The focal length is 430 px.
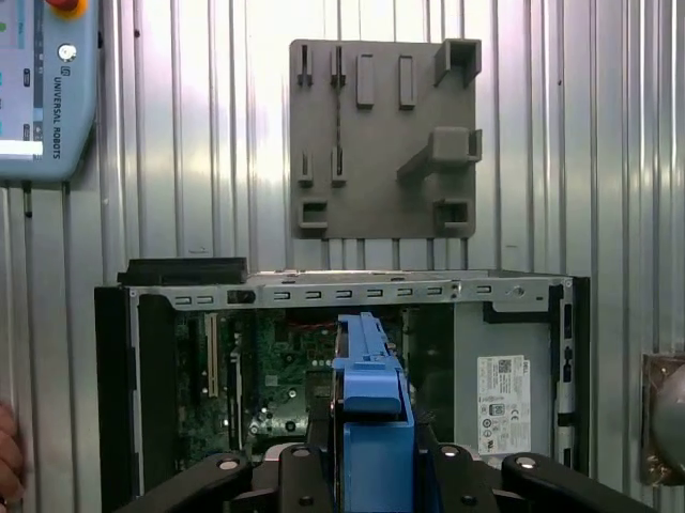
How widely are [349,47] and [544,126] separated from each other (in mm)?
244

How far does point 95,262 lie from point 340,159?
0.948 ft

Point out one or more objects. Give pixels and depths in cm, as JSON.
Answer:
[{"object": "grey power supply", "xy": [503, 397], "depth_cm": 33.0}, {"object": "disk", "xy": [369, 374], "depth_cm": 13.8}, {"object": "teach pendant", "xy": [43, 87], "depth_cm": 41.9}]

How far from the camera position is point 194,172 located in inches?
18.34

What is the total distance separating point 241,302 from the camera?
29.9 cm

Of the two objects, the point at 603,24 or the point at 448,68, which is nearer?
the point at 448,68

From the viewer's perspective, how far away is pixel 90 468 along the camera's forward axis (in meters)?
0.464

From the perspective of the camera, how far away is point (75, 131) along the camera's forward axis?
0.420 m

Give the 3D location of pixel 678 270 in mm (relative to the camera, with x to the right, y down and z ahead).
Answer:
(411, 12, 510)

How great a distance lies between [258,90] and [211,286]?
27.0 cm

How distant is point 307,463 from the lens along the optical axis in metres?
0.106

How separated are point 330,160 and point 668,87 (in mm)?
420

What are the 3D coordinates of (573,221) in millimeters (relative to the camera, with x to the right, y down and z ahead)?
(276, -47, 499)

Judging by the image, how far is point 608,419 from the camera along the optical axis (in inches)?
19.98

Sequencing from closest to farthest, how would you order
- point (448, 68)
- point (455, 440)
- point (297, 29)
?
point (455, 440), point (448, 68), point (297, 29)

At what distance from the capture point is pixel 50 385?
1.507 ft

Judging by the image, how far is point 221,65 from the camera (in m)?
0.465

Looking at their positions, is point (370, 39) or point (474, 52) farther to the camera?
point (370, 39)
